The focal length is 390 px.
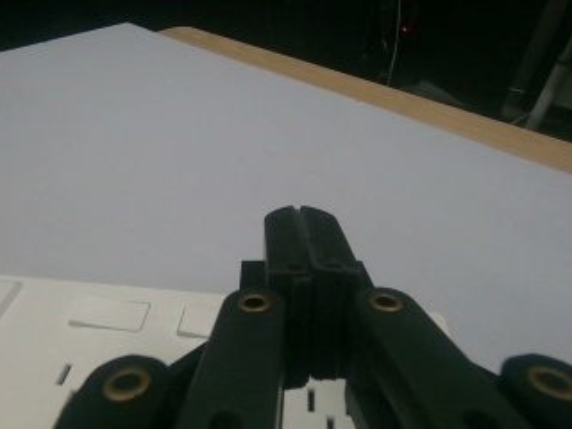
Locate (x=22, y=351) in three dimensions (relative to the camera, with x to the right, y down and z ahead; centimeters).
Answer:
(-9.9, 5.2, 13.8)

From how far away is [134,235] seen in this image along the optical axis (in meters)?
0.222

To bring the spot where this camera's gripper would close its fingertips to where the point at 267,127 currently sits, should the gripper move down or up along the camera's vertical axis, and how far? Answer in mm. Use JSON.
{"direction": "up", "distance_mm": 81}

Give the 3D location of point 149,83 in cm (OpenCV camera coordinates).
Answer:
(-14.5, -13.9, 39.9)

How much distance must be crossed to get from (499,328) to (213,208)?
167mm

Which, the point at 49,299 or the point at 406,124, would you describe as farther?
the point at 406,124

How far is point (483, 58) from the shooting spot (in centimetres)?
174.4

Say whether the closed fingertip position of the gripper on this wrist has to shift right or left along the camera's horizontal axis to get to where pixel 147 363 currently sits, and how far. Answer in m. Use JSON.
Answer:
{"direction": "left", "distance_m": 0.021}

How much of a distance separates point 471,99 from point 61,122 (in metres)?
1.889

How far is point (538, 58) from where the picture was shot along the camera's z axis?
5.226 feet

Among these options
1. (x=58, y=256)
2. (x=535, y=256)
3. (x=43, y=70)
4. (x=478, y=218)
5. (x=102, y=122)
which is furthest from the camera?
(x=43, y=70)

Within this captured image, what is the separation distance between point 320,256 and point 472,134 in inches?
13.33

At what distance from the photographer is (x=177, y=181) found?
0.874 feet

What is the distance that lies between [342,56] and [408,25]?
13.36 inches

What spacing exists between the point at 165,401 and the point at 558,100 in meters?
1.715

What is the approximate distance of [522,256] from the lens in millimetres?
229

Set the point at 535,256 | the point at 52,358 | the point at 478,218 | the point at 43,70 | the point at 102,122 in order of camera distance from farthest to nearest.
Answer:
the point at 43,70 → the point at 102,122 → the point at 478,218 → the point at 535,256 → the point at 52,358

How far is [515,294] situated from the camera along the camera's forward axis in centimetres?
20.7

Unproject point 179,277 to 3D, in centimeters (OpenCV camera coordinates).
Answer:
(-5.6, 3.3, 20.0)

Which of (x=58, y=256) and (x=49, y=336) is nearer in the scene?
(x=49, y=336)

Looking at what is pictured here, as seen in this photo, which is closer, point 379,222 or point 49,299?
point 49,299

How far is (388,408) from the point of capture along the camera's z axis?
0.065m

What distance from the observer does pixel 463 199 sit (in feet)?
0.880

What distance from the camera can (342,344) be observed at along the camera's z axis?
0.078 metres

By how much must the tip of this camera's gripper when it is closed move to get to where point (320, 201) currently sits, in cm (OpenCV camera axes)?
(2.2, -1.5, 14.4)

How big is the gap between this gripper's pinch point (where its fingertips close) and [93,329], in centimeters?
9.2

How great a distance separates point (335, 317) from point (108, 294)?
0.121m
